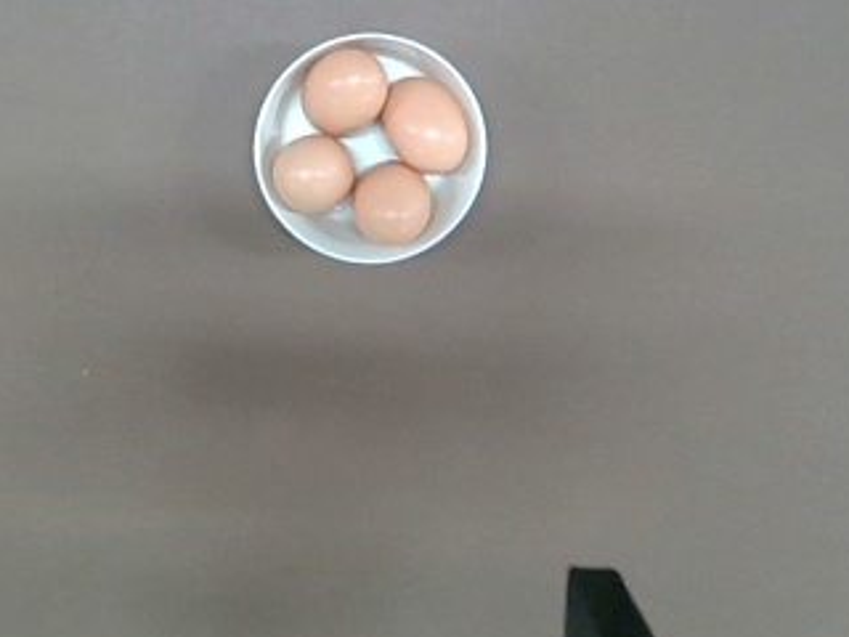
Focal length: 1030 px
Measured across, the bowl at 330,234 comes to 12.6 centimeters.
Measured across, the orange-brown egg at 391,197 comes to 4.0 centimeters.
